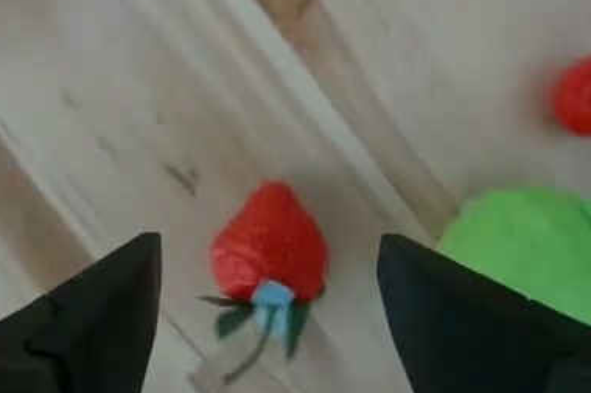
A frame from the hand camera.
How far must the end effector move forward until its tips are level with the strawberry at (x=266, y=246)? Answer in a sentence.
Along the gripper's pointing direction, the strawberry at (x=266, y=246) lies ahead of the fingertips by 0.6 inches.
